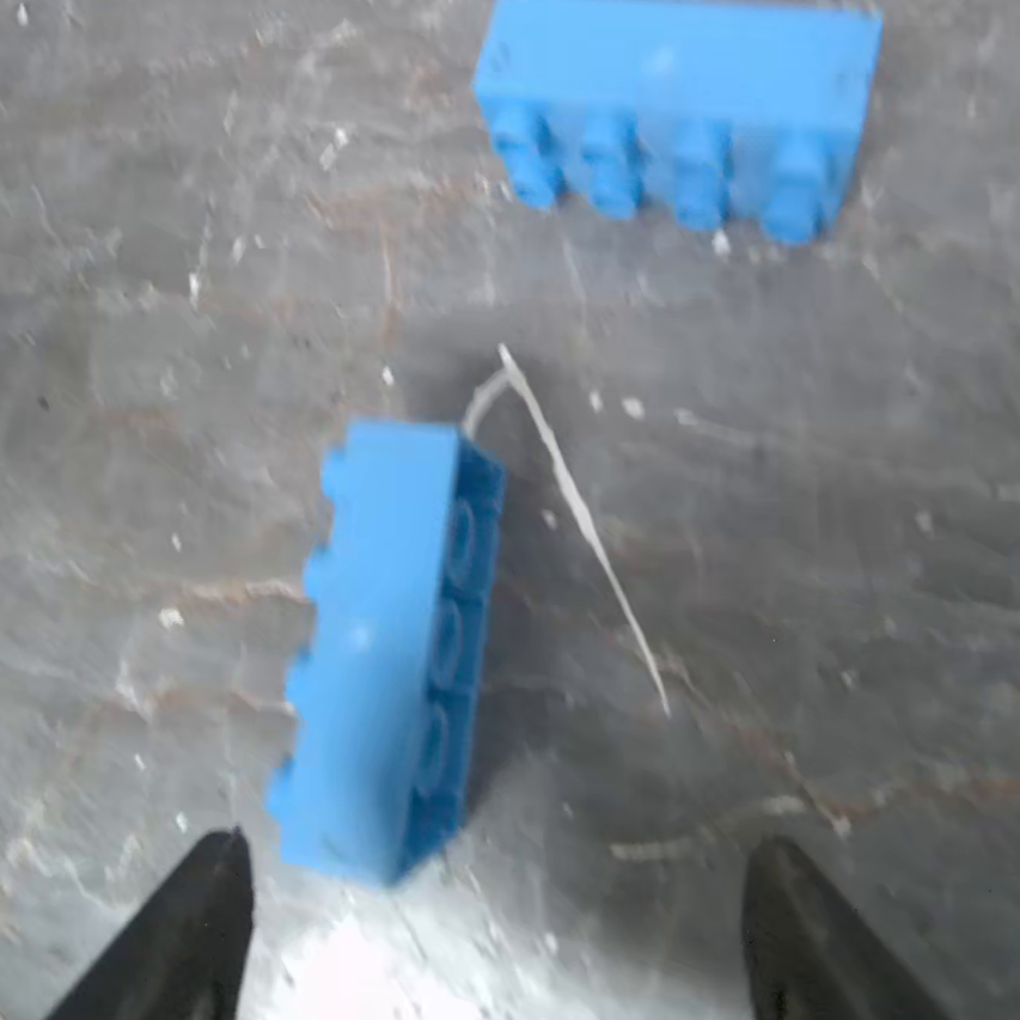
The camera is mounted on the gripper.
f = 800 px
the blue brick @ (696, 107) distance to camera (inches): 5
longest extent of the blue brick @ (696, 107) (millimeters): 63
